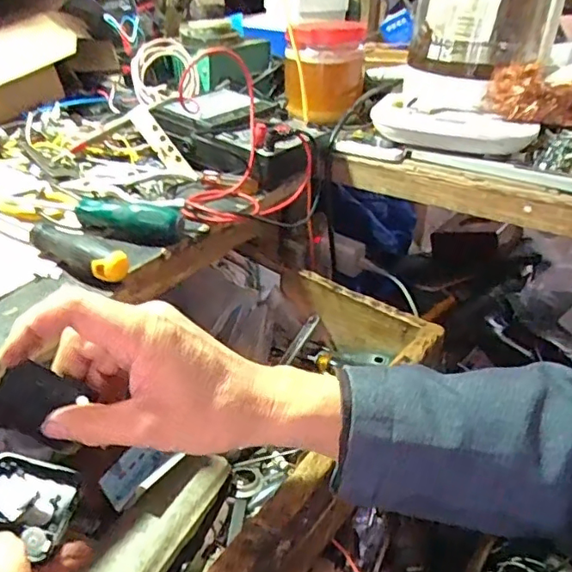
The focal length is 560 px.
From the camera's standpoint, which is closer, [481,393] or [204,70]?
[481,393]

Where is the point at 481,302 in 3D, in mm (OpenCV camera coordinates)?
(309, 27, 911)

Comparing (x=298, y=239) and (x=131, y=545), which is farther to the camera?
(x=298, y=239)

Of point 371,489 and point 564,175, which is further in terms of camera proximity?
point 564,175

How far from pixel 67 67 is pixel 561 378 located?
68.6cm

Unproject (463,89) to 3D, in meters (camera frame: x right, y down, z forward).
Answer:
(0.186, -0.206, 0.615)

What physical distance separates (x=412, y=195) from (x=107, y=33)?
18.12 inches

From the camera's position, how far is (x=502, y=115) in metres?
0.605

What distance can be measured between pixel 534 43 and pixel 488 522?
67.6 centimetres

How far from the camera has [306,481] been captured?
1.246 ft

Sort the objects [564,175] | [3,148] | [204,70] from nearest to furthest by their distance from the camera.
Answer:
1. [564,175]
2. [3,148]
3. [204,70]

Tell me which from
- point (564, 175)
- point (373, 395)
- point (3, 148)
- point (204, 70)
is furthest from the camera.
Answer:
point (204, 70)

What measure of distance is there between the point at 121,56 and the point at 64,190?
28.4cm

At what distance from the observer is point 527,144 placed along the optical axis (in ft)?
1.908

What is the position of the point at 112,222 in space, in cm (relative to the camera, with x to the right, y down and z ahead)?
(-14.9, -5.4, 47.2)

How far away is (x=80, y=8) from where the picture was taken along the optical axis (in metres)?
0.737

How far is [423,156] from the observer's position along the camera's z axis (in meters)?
0.598

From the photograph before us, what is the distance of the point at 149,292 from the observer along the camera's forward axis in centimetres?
52.1

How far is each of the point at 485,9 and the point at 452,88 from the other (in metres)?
0.249

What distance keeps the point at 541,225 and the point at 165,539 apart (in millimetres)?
434

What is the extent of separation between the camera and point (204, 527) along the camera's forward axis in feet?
1.416

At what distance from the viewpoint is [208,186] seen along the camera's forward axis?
56.5 centimetres

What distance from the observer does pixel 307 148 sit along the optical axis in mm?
570
